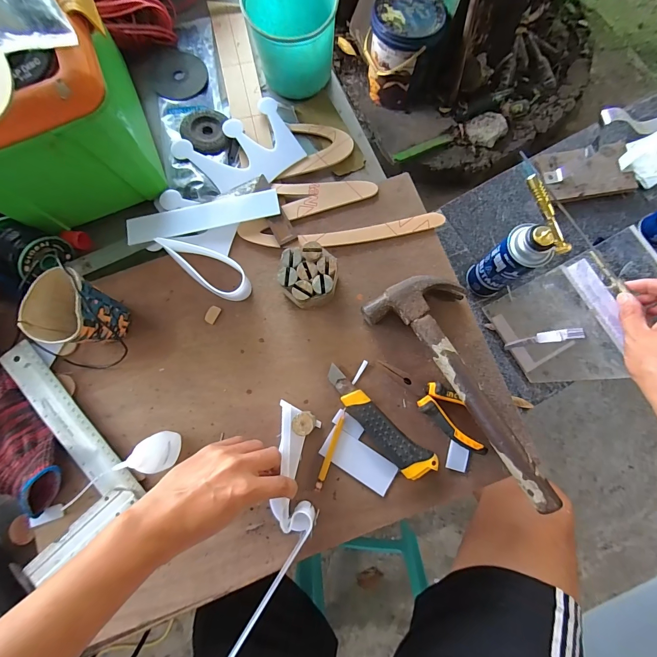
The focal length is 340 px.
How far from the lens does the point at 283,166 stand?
487 mm

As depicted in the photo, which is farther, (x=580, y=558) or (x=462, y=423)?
(x=580, y=558)

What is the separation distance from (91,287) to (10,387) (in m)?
0.17

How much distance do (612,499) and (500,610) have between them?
1001mm

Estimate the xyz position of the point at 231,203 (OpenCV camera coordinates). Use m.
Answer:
(-0.135, -0.175, 0.472)

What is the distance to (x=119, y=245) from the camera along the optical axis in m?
0.47

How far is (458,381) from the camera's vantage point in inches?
15.43

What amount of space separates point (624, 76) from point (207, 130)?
177.6 cm

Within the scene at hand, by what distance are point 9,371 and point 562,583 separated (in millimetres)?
742

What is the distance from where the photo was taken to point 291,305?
0.45 metres

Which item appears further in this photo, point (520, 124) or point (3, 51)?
point (520, 124)

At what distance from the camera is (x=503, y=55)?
1194 mm

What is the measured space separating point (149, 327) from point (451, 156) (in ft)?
3.86

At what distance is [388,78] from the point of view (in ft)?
3.66

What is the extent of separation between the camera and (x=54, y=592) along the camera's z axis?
0.26 meters

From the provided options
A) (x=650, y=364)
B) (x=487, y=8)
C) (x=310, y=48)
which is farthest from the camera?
(x=487, y=8)

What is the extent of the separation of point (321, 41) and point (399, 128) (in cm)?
85.0

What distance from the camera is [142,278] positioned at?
0.47 m

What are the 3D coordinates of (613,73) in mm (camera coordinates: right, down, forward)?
(1156, -1034, 1367)

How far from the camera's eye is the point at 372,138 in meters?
1.20

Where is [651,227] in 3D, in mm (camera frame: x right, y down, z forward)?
(603, -189, 630)

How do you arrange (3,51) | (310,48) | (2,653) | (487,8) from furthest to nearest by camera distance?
1. (487,8)
2. (310,48)
3. (3,51)
4. (2,653)

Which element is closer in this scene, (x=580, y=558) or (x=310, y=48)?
(x=310, y=48)
